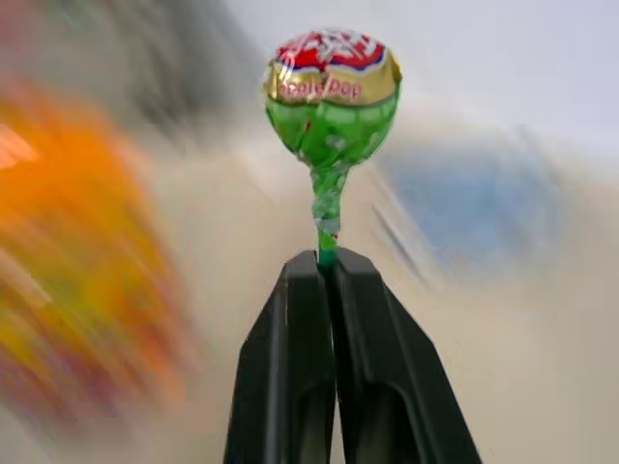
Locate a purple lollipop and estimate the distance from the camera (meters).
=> Purple lollipop not visible
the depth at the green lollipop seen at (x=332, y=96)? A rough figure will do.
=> Approx. 0.08 m
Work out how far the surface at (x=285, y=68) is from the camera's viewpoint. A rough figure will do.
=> Approx. 0.08 m
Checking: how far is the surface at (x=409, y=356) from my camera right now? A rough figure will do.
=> Approx. 0.06 m
